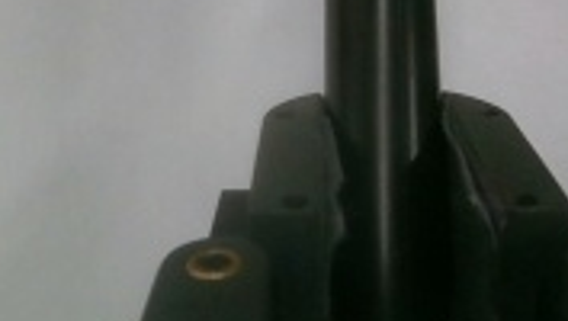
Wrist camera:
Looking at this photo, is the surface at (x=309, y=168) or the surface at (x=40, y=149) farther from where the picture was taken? The surface at (x=40, y=149) is further away.
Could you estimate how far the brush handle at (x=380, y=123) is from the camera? Depth: 9 cm.
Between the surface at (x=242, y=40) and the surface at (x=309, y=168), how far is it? Roughly 11 cm in a straight line.
